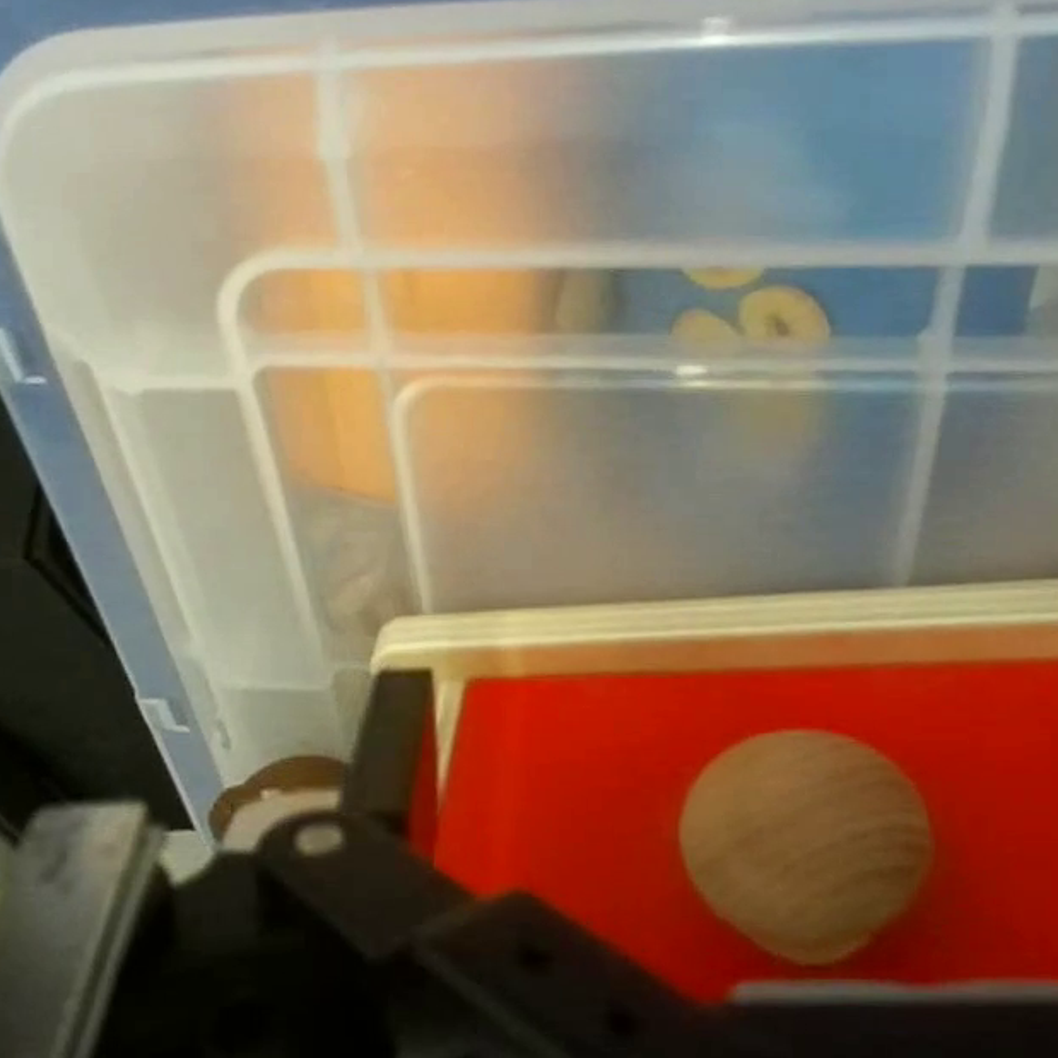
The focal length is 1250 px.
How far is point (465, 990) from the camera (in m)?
0.086
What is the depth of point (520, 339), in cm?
18.8
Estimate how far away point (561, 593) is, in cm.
22.6
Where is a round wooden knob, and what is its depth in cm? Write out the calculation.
Pixel: (805, 850)
Opposite edges: (719, 754), (888, 923)
Size in the image = sqrt((888 - 719)^2 + (923 - 754)^2) = 239 px
Actual size: about 3.6 cm
Depth = focal length * actual size / size in the image = 1250 * 3.6 / 239 = 18.8 cm
